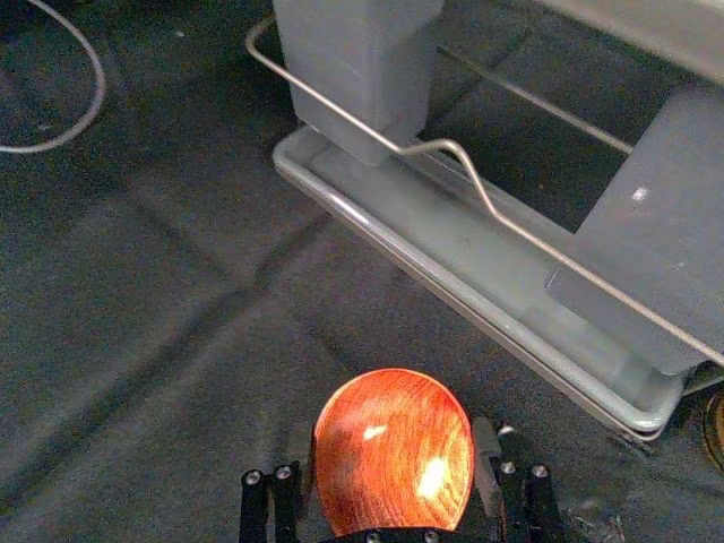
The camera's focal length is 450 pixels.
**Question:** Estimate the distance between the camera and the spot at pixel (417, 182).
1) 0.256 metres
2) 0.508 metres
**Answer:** 1

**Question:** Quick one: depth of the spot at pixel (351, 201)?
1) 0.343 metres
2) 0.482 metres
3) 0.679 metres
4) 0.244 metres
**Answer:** 4

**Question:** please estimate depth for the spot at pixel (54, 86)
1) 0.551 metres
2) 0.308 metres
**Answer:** 2

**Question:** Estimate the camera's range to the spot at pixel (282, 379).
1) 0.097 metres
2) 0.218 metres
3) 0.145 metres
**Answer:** 2

